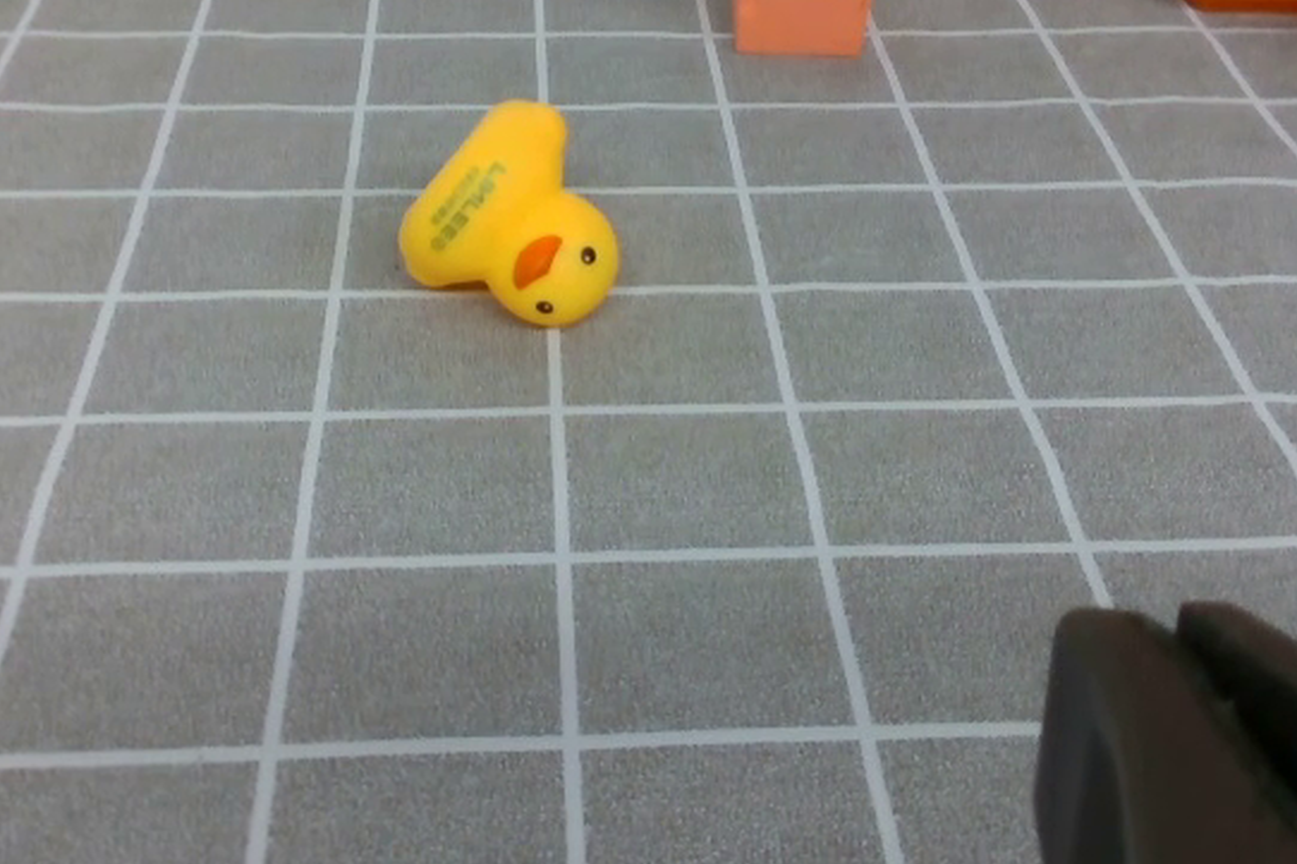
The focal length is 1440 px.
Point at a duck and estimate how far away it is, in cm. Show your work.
Location: (498, 221)
Endpoints: (446, 163), (609, 294)
Span in pixels = √((609 - 446)² + (294 - 163)²) = 209 px
Physical span ≈ 4.4 cm
Depth = focal length · physical span / span in pixels = 1440 · 4.4 / 209 = 30.3 cm
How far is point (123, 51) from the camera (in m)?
0.412
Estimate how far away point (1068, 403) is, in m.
0.305
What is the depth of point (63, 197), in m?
0.356
